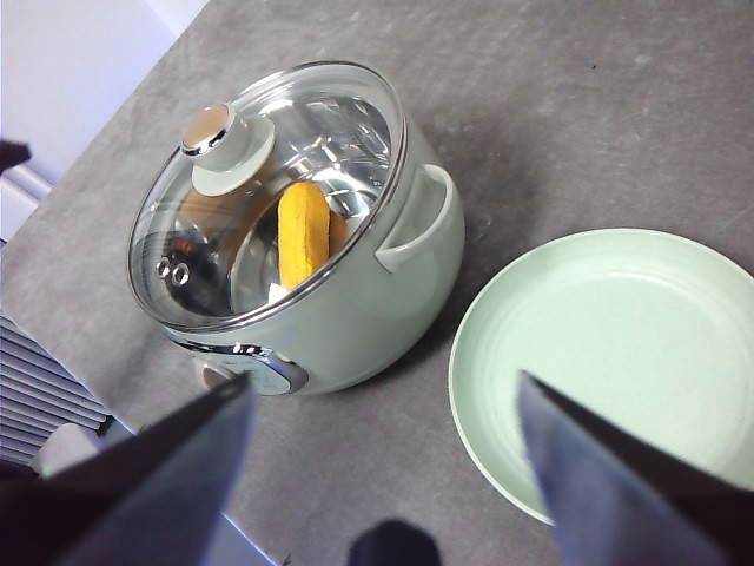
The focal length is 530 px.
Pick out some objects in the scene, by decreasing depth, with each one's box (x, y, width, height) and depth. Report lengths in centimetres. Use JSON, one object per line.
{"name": "glass pot lid", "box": [128, 62, 277, 269], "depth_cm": 45.9}
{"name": "yellow toy banana", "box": [278, 182, 52, 108], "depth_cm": 43.5}
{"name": "light green plate", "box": [449, 229, 305, 293], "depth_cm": 34.5}

